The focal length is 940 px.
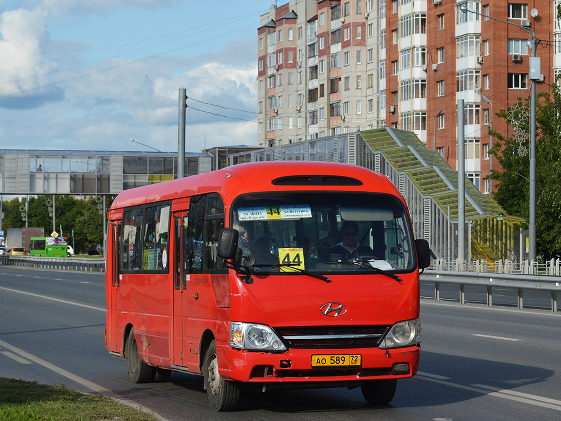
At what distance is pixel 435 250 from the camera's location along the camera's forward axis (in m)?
49.7

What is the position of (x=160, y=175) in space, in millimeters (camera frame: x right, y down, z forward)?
(-9022, -2621, 70782)

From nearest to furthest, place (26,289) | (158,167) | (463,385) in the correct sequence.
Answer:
(463,385)
(26,289)
(158,167)

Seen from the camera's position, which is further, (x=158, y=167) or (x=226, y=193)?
(x=158, y=167)

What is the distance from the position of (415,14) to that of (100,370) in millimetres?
68713

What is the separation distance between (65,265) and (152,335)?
177ft

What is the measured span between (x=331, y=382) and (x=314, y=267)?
105 centimetres

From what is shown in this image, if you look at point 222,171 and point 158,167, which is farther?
point 158,167

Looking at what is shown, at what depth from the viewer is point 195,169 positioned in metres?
73.0

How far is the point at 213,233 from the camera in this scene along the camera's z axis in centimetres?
922

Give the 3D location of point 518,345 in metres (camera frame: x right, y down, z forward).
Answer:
(3.74, 2.12, 14.79)

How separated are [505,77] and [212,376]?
6512 centimetres

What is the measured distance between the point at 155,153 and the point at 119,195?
5789 centimetres

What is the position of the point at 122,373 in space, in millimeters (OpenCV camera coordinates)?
(-2068, 2145, 12337)

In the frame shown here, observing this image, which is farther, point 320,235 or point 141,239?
point 141,239

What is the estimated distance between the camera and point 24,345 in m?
16.0

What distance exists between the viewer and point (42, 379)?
37.9 ft

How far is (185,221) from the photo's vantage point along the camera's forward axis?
1023cm

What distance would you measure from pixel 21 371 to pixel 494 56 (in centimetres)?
6286

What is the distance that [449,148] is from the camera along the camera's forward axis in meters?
74.5

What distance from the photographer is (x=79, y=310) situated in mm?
24014

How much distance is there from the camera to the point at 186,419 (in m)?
8.60

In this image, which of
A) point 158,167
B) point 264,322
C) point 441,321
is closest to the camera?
point 264,322
